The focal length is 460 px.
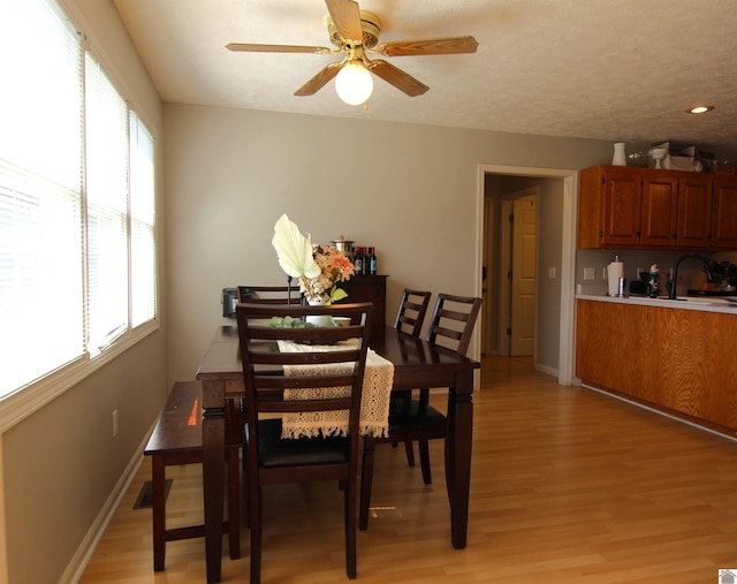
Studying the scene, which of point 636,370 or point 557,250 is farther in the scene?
point 557,250

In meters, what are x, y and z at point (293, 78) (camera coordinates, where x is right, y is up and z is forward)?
(-0.52, 1.47, 3.14)

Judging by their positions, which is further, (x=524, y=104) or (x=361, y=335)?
(x=524, y=104)

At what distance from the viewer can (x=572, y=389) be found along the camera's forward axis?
4.47 m

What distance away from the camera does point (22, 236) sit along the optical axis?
1.37 m

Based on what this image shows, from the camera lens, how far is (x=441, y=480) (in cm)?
250

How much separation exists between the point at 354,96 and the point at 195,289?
89.7 inches

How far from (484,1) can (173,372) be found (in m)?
3.38

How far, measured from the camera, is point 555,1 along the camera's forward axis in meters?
2.20

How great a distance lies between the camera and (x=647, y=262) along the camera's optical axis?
4738 mm

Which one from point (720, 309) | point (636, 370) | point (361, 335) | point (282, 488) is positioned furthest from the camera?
point (636, 370)

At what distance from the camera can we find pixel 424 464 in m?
2.43

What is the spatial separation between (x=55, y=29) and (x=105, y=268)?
1.02m

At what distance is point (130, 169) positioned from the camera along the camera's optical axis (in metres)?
2.65

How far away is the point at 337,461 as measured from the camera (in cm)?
164

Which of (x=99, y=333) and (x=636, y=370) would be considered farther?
(x=636, y=370)

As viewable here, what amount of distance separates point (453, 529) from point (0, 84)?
2.16 metres

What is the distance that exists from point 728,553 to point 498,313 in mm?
4263

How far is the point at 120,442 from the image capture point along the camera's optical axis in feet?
7.66

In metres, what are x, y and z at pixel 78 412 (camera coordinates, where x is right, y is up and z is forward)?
(-1.12, -0.47, 1.76)

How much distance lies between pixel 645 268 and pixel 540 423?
2354 mm

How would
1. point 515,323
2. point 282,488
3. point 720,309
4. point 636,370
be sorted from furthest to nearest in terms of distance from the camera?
point 515,323
point 636,370
point 720,309
point 282,488

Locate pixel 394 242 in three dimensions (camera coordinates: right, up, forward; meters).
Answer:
(0.24, 0.45, 4.17)
